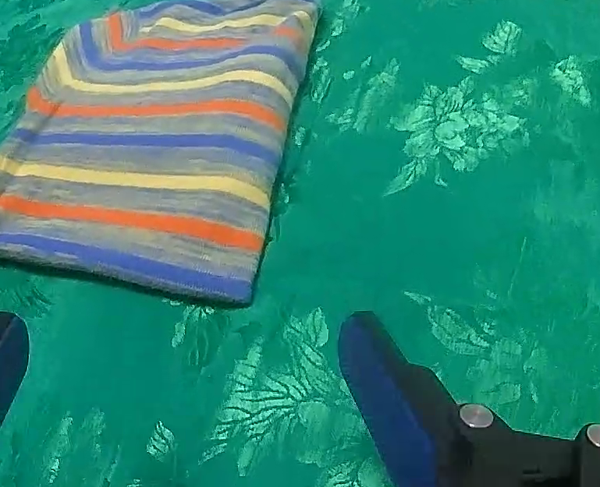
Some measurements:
From the lens, the spot at (157,348) is about 8.2 inches away.
The depth of the spot at (264,199) is 9.7 inches.
Seen from the camera, the spot at (560,292) lies at a depth of 8.0 inches.
The spot at (385,244) and the spot at (567,367) differ in depth, and the closer of them is the spot at (567,367).
As far as I can tell, the spot at (166,375) is 7.9 inches from the camera.
The spot at (516,46) is at a depth of 11.9 inches.
